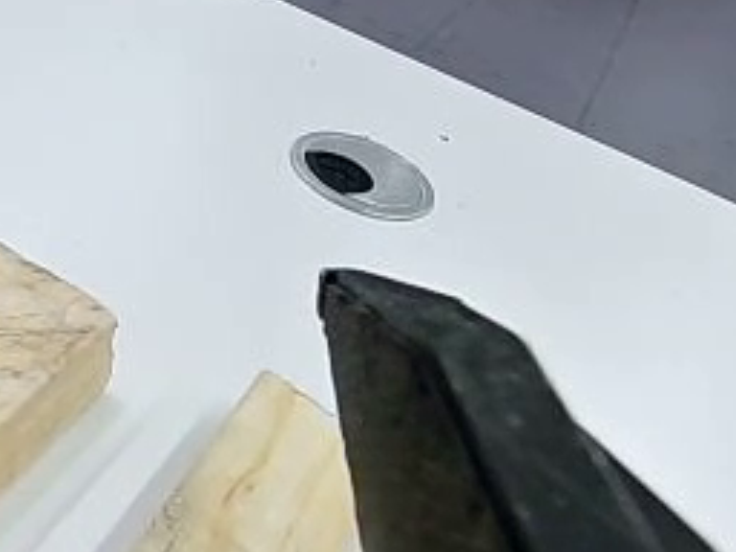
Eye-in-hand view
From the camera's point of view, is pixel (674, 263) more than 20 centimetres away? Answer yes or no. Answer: yes
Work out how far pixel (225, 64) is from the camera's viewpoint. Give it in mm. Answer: 382 millimetres
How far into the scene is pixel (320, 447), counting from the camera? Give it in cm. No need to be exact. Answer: 20 centimetres
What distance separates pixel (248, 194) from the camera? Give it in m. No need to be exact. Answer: 0.31 metres
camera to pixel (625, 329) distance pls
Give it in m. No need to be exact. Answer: 0.33 metres
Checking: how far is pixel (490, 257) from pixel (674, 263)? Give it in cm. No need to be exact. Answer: 9 centimetres
